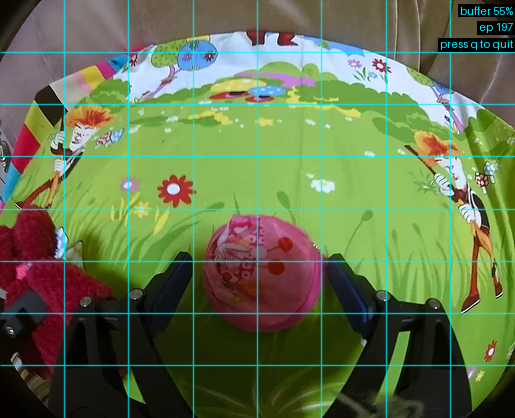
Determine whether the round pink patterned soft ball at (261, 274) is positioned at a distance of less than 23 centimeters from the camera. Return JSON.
{"answer": true}
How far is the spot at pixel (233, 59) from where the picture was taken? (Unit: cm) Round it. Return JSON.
{"answer_cm": 33}
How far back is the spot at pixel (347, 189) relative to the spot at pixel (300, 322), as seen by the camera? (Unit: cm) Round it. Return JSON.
{"answer_cm": 5}
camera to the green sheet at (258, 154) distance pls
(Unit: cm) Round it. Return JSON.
{"answer_cm": 18}
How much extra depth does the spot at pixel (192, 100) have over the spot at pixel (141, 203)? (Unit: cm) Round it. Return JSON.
{"answer_cm": 11}
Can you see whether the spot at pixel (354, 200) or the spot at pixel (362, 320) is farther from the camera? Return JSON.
{"answer": "spot at pixel (354, 200)"}
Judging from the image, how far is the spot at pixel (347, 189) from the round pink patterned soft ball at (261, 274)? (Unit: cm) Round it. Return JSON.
{"answer_cm": 10}
